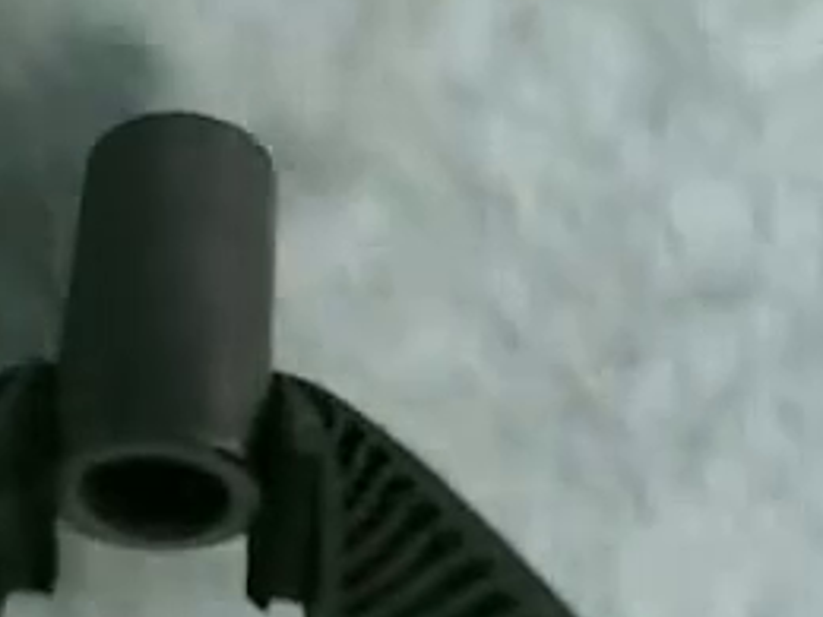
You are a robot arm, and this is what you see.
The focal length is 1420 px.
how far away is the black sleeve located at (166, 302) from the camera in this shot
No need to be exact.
Estimated at 12 cm.
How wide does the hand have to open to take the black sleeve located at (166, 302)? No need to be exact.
Somewhere near 2 cm.
